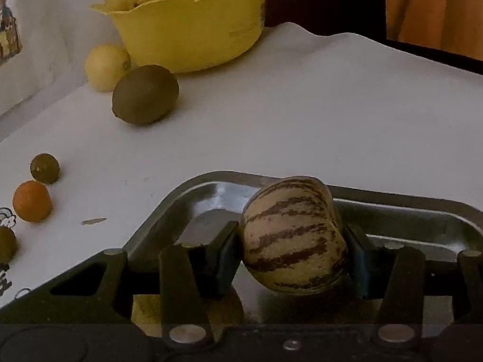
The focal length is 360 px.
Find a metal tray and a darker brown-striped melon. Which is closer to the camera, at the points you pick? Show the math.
Metal tray: at (197, 209), depth ≈ 21.9 cm
Darker brown-striped melon: at (294, 248), depth ≈ 11.1 cm
Comparison: 11.1 < 21.9
Answer: darker brown-striped melon
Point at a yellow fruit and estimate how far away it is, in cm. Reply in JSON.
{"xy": [107, 61], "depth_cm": 35.4}
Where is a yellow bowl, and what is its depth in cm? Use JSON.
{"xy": [181, 36], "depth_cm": 32.4}
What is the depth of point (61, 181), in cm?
25.8
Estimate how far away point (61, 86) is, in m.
0.373
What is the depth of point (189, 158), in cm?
26.6
